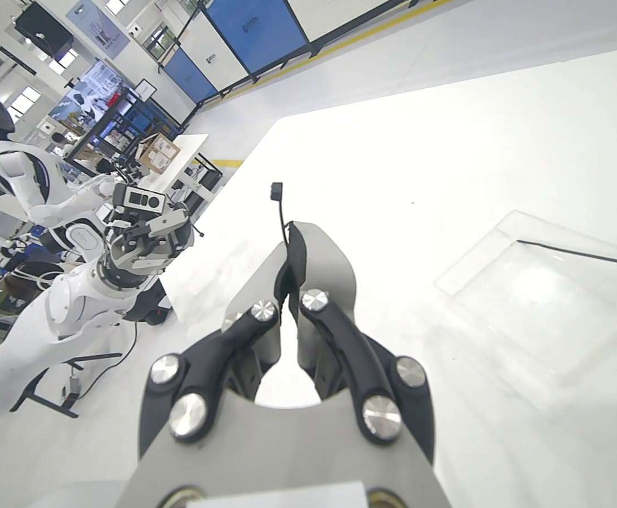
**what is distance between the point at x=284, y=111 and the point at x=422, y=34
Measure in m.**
1.23 meters

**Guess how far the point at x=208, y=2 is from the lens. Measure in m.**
2.77 meters

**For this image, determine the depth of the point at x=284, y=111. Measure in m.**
2.39 meters

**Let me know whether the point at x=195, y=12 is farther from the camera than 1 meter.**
yes

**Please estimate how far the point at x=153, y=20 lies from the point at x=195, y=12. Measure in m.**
2.04 meters

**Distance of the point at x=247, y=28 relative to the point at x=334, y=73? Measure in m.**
1.58 meters

